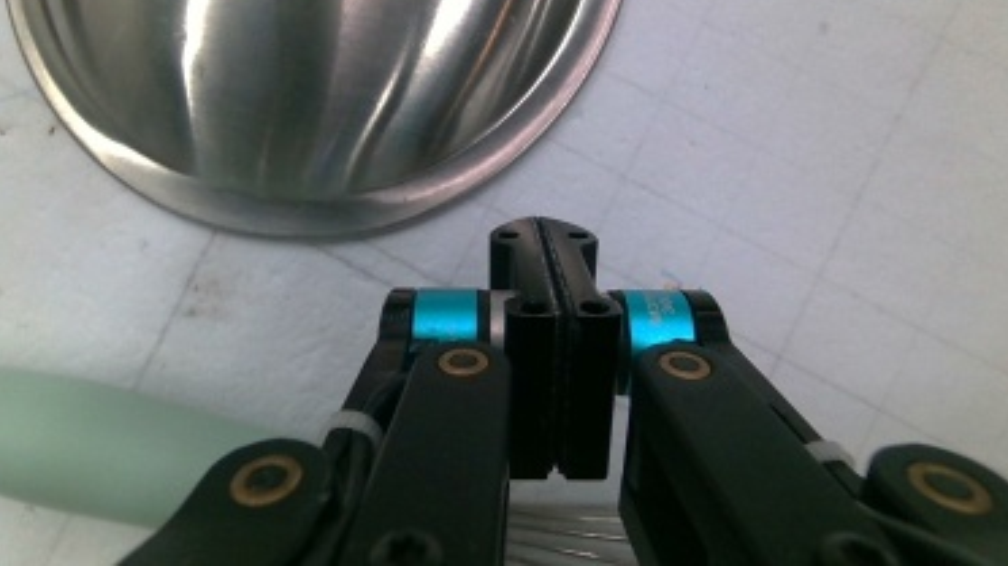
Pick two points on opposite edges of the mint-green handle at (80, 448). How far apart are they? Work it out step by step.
Physical span ≈ 2.9 cm
Edges: (68, 511), (93, 386)
Apparent span = √((93 − 68)² + (511 − 386)²) = 127 px
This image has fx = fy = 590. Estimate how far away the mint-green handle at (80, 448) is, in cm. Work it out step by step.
Depth = focal length × physical span ÷ apparent span = 590 × 2.9 ÷ 127 = 13.5 cm
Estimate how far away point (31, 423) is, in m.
0.14
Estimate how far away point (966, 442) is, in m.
0.12
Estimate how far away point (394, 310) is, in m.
0.09
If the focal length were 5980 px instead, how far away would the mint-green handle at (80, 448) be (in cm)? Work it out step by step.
Depth = focal length × physical span ÷ apparent span = 5980 × 2.9 ÷ 127 = 136.6 cm
